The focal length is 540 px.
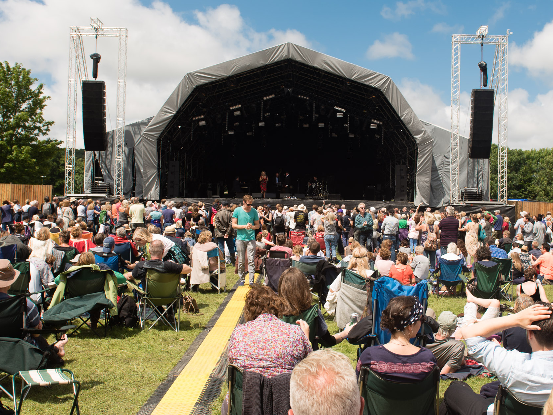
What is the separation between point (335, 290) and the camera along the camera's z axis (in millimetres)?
6624

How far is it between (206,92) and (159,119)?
2.20m

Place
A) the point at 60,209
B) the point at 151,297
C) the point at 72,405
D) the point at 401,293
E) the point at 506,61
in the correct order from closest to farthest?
the point at 72,405 → the point at 401,293 → the point at 151,297 → the point at 60,209 → the point at 506,61

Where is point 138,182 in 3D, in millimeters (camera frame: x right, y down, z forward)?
(-5310, -964, 21106)

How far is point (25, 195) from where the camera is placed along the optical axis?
25.3 metres

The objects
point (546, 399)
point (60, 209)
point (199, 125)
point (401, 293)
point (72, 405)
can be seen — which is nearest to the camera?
point (546, 399)

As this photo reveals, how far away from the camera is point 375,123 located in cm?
2381

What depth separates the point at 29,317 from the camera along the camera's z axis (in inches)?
223

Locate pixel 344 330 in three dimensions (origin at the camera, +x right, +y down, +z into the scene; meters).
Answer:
(0.70, 1.23, 5.40)

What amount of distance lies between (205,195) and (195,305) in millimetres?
21350

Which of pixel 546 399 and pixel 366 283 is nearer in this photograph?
pixel 546 399

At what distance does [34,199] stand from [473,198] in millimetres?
17244

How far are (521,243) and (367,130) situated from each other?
50.9 feet

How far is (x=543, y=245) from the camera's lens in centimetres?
1288

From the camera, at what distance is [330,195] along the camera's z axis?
90.4ft

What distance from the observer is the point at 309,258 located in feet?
25.7

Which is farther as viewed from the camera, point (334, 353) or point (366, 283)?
point (366, 283)

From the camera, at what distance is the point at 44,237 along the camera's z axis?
315 inches

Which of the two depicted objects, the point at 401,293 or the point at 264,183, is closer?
the point at 401,293

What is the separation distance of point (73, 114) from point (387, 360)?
61.1ft

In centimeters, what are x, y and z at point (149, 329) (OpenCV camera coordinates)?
(-160, 154, 694)

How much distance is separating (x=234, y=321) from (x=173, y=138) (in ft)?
51.6

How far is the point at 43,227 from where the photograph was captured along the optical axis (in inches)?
324
